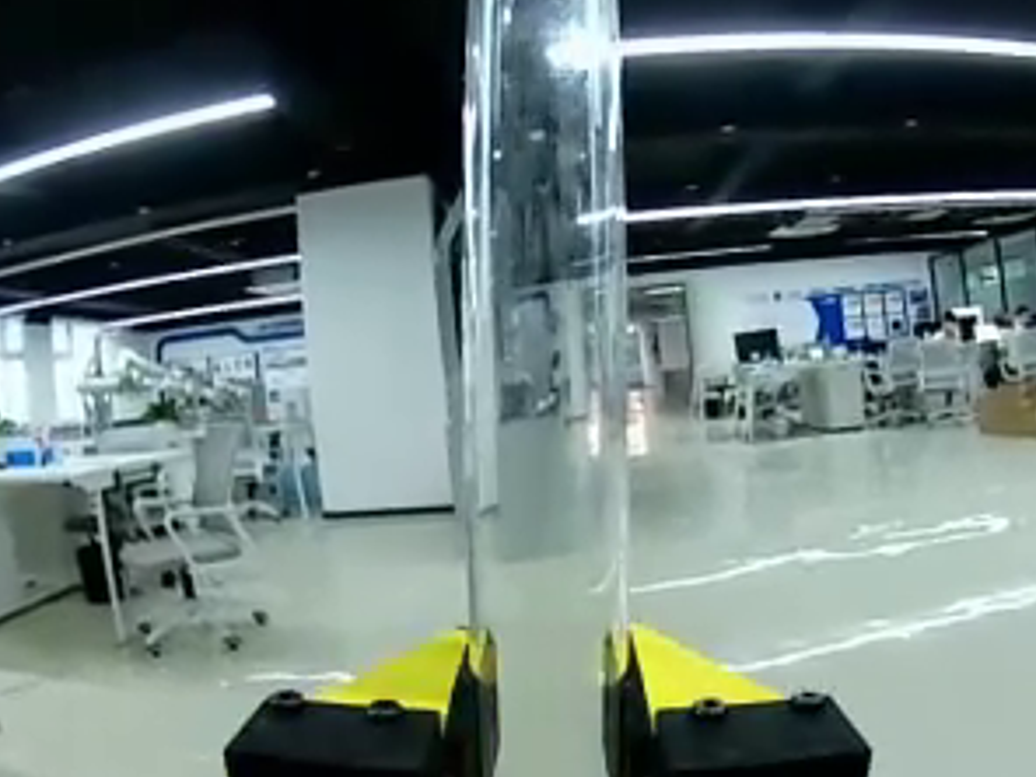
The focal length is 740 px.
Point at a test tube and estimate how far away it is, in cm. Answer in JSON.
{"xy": [540, 120], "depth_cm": 9.2}
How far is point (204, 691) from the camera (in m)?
2.181
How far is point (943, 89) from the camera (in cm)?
431.9
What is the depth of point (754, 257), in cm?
574.3
